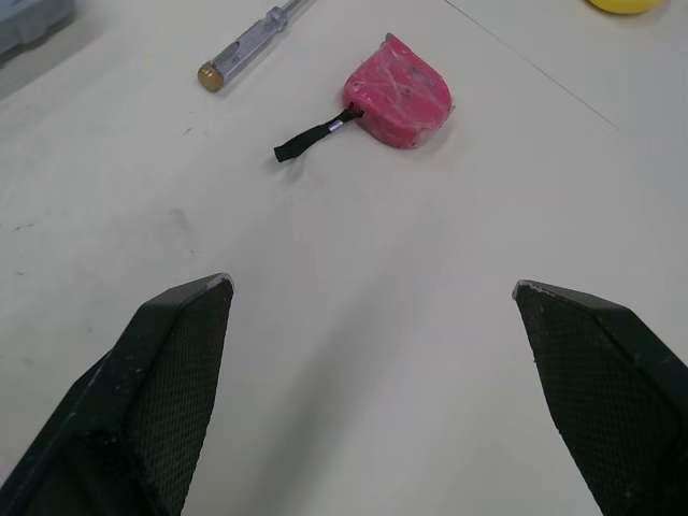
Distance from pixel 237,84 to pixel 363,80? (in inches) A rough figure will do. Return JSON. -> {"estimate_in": 3}
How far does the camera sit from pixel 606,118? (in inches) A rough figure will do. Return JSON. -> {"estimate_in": 12}
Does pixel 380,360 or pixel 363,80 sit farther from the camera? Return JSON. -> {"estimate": "pixel 363,80"}
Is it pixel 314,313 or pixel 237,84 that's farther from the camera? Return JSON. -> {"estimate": "pixel 237,84"}
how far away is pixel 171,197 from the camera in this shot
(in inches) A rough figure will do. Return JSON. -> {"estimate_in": 8}
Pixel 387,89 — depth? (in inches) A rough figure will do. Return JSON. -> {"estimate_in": 9}
